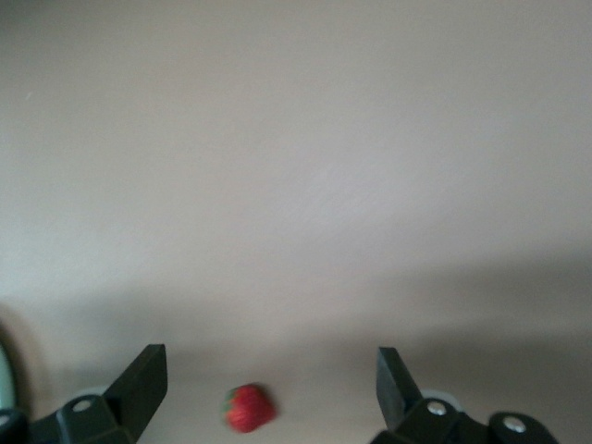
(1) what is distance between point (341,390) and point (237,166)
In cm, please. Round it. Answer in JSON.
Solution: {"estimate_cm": 19}
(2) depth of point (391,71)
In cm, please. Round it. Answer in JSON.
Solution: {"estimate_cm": 25}
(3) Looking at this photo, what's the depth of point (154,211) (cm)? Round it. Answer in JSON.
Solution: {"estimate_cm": 33}
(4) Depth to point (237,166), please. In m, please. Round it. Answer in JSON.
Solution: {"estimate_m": 0.30}
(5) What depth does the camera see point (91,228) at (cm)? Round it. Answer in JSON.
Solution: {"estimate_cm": 36}
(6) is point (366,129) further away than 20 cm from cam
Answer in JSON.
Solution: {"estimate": true}
